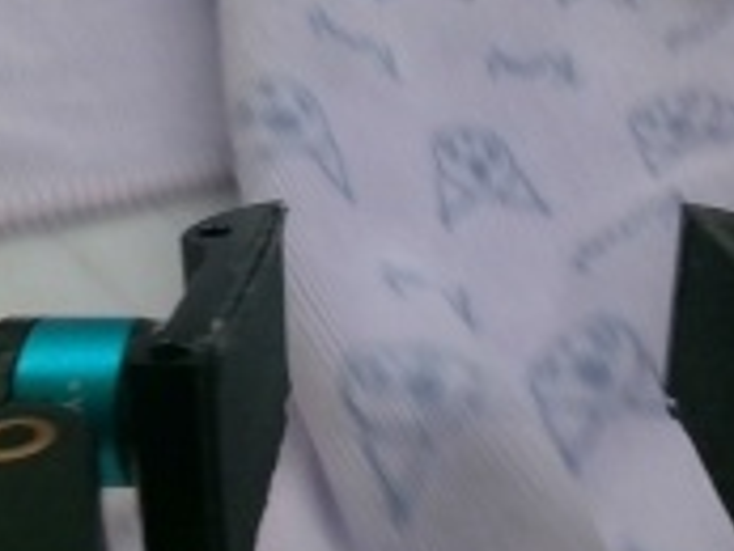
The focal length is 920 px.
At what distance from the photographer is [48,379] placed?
78mm

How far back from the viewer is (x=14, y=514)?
62mm

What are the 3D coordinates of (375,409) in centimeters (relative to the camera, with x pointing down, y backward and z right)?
(2.0, -13.8, 0.1)

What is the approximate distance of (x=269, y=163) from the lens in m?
0.179

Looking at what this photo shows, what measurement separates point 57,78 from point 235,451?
0.141 m

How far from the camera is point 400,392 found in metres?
0.140

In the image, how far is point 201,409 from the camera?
0.074 m

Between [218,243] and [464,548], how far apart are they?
0.187 feet

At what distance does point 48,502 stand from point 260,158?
12.2 cm

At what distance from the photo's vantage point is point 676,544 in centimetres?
16.0

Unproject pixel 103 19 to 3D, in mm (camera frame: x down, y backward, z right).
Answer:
(-60, -212, -61)

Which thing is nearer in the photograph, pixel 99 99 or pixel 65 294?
pixel 65 294

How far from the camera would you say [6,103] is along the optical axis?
0.190 meters

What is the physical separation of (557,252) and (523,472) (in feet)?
0.242

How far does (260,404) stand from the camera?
9.1 cm

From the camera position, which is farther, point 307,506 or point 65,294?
point 65,294

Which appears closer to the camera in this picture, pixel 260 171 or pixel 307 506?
pixel 307 506

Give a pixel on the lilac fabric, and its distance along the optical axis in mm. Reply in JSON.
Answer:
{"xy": [490, 150], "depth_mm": 209}
